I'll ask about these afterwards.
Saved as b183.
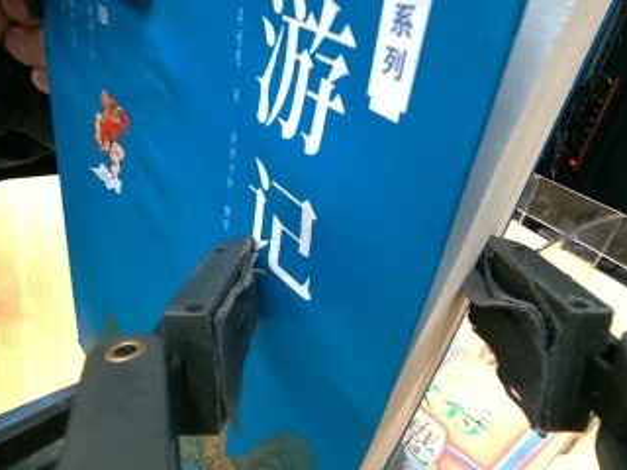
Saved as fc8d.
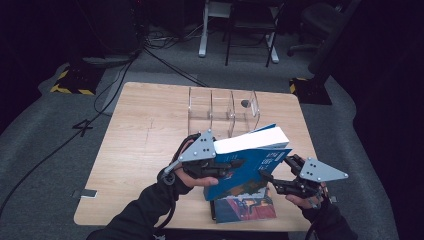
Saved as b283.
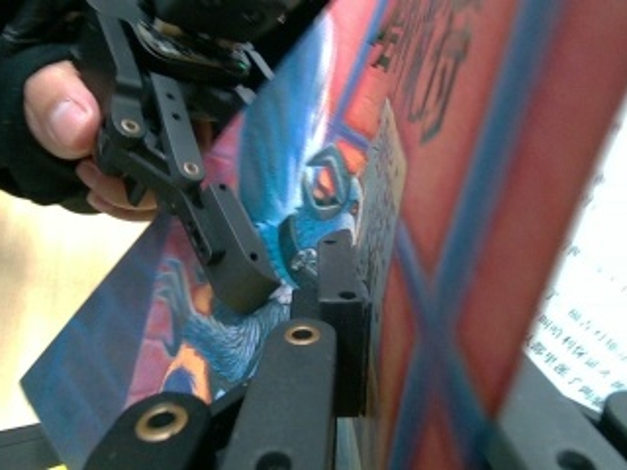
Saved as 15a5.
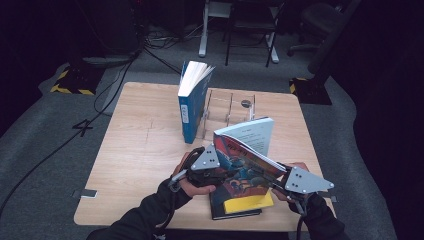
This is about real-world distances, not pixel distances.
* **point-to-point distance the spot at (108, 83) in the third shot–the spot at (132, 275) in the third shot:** 3 in
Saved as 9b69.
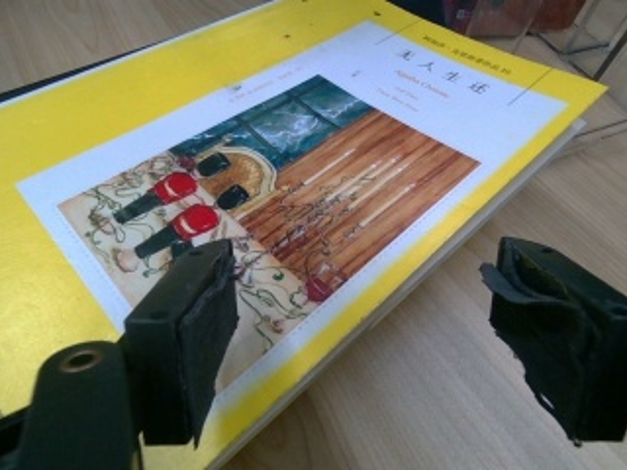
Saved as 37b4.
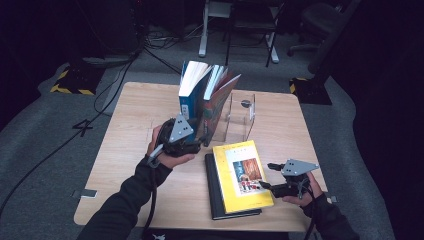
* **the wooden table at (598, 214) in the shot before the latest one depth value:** 8 in
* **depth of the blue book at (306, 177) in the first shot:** 4 in
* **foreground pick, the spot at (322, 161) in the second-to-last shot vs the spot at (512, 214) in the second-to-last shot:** The spot at (322, 161) in the second-to-last shot
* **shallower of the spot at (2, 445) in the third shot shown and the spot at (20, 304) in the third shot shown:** The spot at (2, 445) in the third shot shown
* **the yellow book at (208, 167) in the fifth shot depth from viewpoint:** 6 in
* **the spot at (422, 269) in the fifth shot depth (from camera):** 5 in
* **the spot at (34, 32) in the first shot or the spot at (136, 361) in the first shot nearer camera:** The spot at (136, 361) in the first shot
